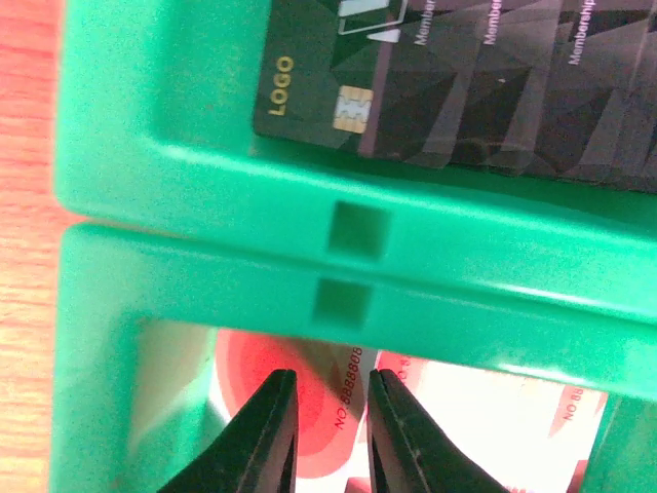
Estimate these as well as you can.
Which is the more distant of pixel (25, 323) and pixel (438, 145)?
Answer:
Pixel (25, 323).
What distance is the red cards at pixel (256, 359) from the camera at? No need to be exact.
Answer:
~118 mm.
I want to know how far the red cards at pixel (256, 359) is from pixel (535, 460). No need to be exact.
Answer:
~97 mm.
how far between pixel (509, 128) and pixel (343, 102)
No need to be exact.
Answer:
~44 mm.
